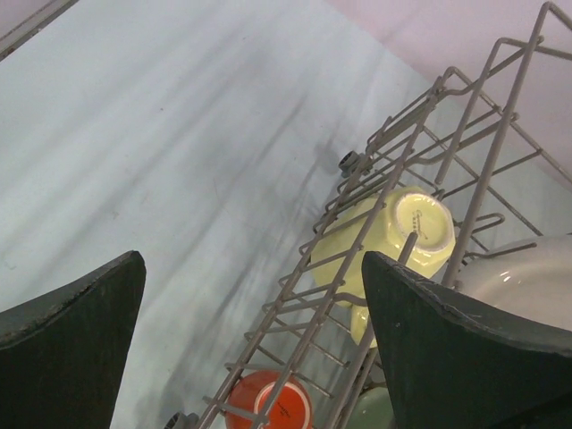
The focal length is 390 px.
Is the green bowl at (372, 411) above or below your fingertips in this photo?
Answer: The green bowl at (372, 411) appears below the fingertips in the photo.
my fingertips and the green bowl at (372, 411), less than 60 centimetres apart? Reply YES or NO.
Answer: YES
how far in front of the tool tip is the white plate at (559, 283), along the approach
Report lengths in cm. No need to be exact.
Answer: 9 centimetres from the fingertips.
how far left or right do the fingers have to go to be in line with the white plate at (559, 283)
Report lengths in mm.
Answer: Around 284 millimetres right.
